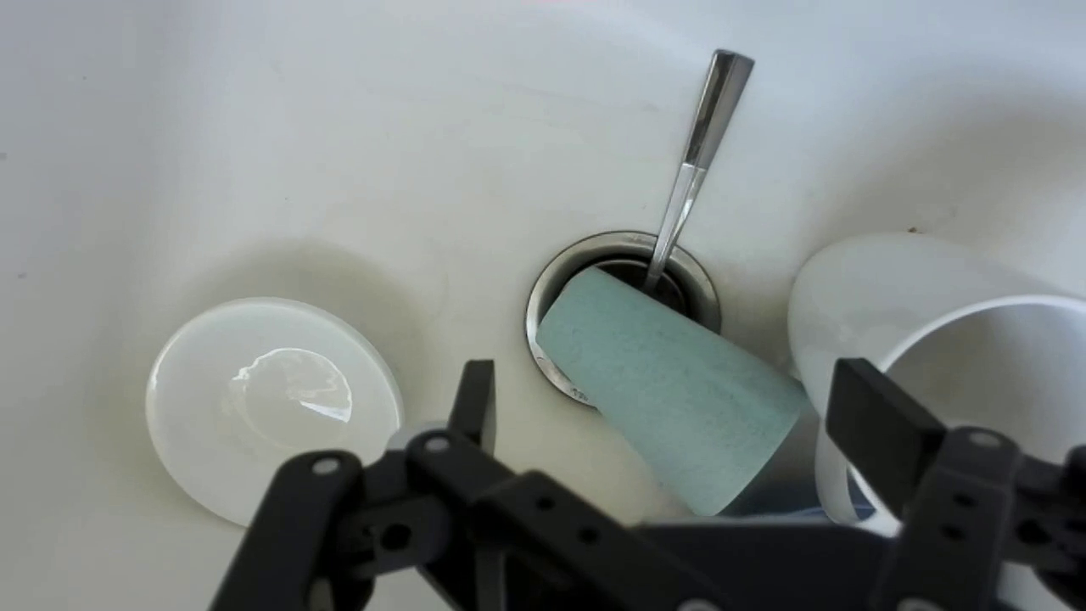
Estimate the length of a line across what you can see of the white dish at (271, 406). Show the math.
Real span ≈ 13.6 cm
Edges: (157, 452), (372, 345)
Span in pixels = sqrt((372 - 157)^2 + (452 - 345)^2) = 240 px
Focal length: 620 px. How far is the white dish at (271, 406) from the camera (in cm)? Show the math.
Distance from the camera = focal length * real span / span in pixels = 620 * 13.6 / 240 = 35.1 cm
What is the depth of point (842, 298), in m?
0.26
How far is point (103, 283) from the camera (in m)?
0.33
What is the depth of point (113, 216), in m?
0.32
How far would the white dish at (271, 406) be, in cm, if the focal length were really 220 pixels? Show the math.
Distance from the camera = focal length * real span / span in pixels = 220 * 13.6 / 240 = 12.5 cm
